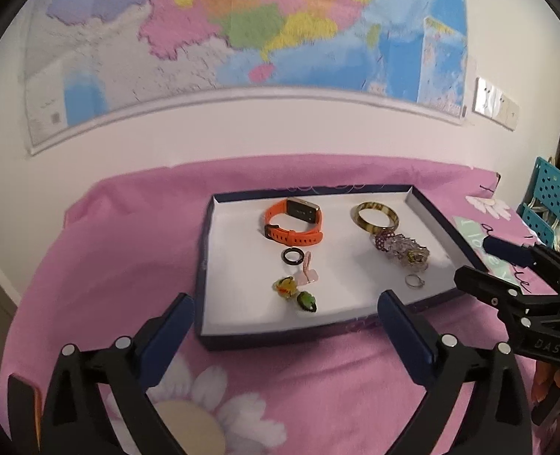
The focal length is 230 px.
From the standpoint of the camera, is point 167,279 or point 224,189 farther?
point 224,189

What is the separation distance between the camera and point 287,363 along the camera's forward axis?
0.154 metres

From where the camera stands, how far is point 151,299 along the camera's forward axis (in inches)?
7.54

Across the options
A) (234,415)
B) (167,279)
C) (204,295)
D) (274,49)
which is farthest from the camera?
(274,49)

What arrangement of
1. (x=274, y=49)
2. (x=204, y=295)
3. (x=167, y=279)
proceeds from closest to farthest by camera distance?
(x=204, y=295) < (x=167, y=279) < (x=274, y=49)

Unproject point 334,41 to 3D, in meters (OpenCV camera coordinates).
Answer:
(0.080, -0.279, 0.250)

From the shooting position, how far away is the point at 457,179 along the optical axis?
40.5 cm

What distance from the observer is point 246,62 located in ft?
0.860

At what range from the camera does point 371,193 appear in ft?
1.029

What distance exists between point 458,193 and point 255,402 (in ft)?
1.683

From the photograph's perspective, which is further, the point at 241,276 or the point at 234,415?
the point at 241,276

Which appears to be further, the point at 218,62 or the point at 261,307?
the point at 218,62

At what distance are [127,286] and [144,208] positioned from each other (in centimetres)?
16.2

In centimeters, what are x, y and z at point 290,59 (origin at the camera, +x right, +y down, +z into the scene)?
(1.4, -24.4, 26.7)

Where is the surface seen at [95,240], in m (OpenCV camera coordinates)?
(-0.271, 0.018, 0.254)

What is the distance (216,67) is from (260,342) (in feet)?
1.118

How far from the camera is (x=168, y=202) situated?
327 millimetres

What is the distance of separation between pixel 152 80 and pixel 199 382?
379 mm

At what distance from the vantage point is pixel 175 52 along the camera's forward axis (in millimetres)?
232

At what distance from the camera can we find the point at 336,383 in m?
0.139

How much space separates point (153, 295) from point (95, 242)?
0.520 ft

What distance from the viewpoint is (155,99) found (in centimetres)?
27.1

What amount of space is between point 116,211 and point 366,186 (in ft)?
1.325
